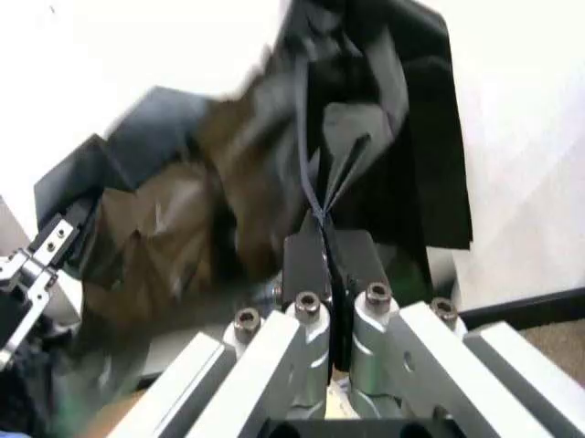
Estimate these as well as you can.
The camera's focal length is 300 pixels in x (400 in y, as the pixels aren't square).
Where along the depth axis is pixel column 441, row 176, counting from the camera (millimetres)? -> roughly 429 millimetres
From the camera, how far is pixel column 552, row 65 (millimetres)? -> roughly 406 millimetres
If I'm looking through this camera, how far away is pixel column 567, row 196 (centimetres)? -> roughly 46.8 centimetres
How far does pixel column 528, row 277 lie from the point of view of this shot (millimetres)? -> roughly 533 millimetres
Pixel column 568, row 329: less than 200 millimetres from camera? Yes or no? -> no
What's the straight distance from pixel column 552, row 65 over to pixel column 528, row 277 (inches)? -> roughly 11.0 inches
